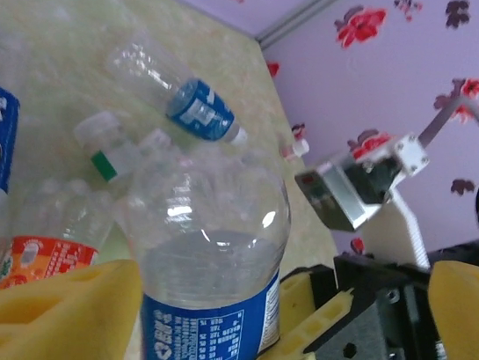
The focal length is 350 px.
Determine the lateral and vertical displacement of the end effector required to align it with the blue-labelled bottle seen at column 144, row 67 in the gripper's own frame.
19.2 centimetres left, then 5.8 centimetres down
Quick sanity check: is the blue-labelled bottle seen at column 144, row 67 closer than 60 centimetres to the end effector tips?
yes
